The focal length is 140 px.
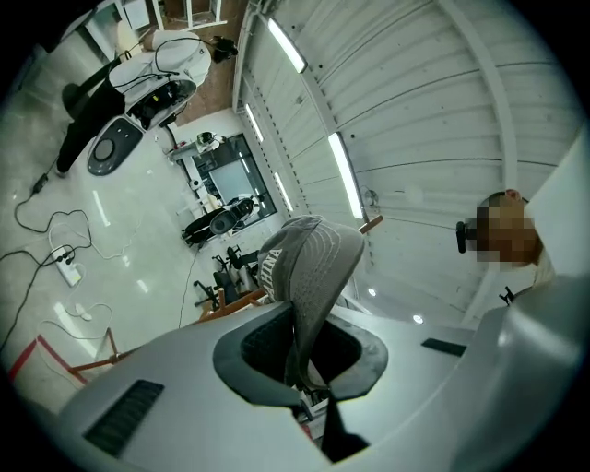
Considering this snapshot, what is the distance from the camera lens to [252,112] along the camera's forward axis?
3003 mm

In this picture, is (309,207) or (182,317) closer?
(182,317)

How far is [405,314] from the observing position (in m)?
2.246

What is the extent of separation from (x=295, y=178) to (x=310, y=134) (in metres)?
1.455

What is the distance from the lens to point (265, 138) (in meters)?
3.706

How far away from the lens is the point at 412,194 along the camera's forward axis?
110.2 centimetres

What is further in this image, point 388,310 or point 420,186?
point 388,310

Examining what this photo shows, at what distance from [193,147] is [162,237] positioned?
114.72 inches

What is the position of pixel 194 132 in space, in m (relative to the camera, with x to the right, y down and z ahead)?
(-3.412, -3.551, 3.539)

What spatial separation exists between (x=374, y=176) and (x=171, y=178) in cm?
436.0

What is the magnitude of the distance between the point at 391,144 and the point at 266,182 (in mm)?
4367

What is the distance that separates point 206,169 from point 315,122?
4328 mm

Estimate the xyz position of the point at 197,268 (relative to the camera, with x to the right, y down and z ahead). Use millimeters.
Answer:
(-1715, 599, 2189)

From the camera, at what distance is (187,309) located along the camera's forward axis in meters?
1.389

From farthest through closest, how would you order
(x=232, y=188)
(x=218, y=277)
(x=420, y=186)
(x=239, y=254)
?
(x=232, y=188) → (x=239, y=254) → (x=218, y=277) → (x=420, y=186)

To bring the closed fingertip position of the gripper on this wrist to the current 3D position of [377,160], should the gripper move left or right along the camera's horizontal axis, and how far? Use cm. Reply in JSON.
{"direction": "right", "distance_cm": 106.6}

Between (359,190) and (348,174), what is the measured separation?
0.240m

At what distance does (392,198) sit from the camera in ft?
5.242

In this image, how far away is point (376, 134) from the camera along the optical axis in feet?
4.300

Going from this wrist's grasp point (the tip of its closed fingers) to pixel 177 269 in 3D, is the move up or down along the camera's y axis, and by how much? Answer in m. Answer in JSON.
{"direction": "down", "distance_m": 0.440}

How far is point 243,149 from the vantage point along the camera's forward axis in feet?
15.534

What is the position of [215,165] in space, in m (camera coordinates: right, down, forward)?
(-2.884, -2.587, 4.454)

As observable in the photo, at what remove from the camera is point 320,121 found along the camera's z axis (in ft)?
6.217

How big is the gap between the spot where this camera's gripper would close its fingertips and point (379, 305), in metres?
4.022

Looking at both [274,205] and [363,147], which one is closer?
[363,147]

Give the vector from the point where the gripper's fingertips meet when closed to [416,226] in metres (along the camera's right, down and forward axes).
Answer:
(1.560, -0.170, 1.338)

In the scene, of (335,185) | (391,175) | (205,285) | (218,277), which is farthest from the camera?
(335,185)
